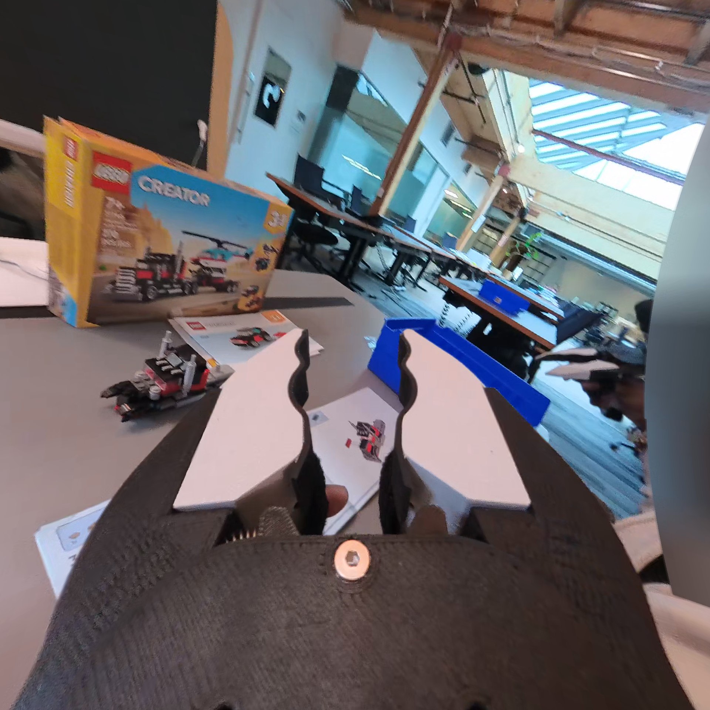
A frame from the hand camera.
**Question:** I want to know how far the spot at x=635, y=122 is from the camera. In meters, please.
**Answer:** 4.28

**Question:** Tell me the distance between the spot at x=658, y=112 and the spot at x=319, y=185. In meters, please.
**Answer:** 3.59

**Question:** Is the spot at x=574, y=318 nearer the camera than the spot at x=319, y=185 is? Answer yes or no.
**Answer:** yes

